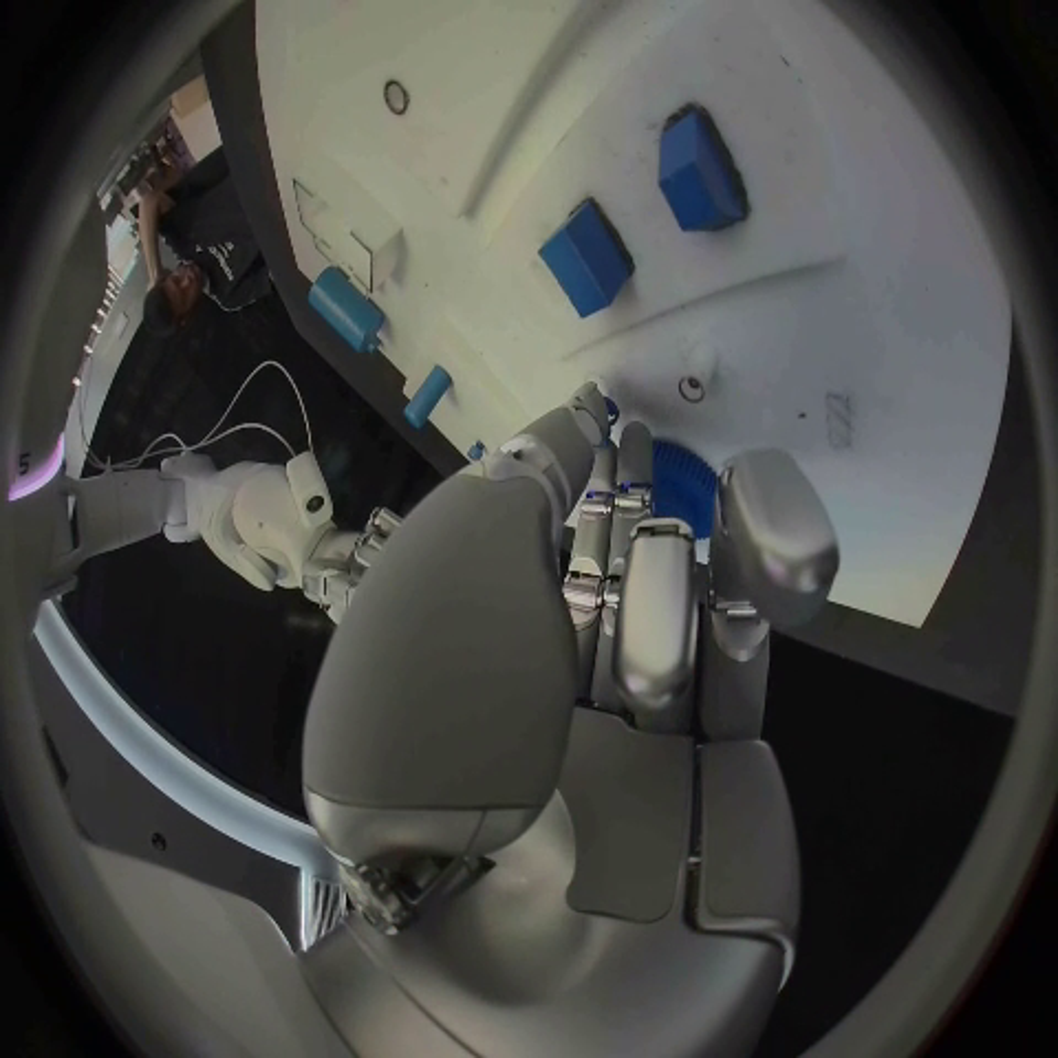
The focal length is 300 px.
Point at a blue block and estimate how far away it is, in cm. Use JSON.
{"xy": [585, 254], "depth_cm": 6.6}
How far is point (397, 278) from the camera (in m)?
0.157
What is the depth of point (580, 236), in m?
0.064
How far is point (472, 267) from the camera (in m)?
0.120
